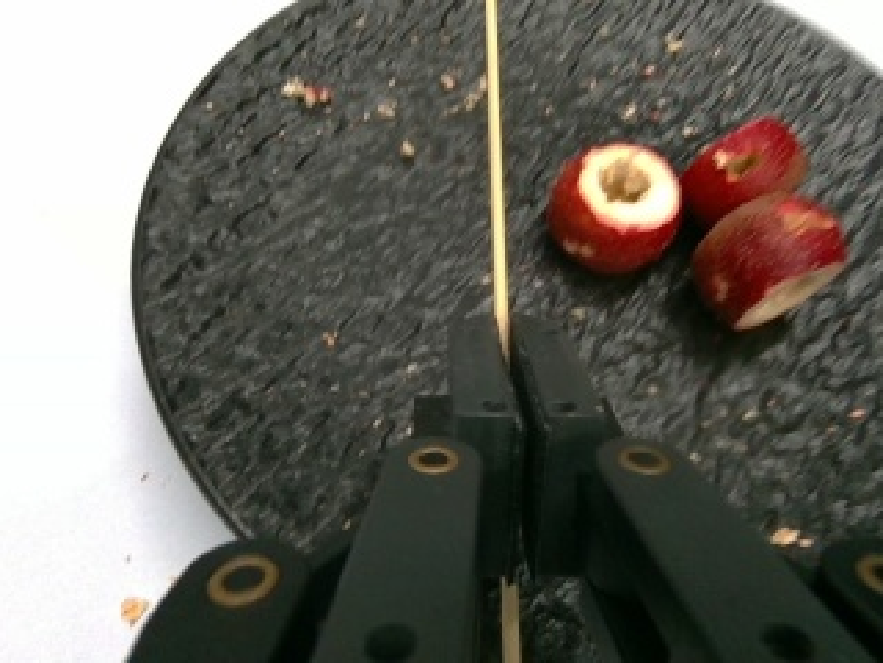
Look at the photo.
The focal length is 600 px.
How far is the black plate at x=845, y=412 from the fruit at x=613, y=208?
Roughly 68 millimeters
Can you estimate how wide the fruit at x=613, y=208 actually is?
Roughly 30 millimeters
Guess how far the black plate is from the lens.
Roughly 132 millimeters
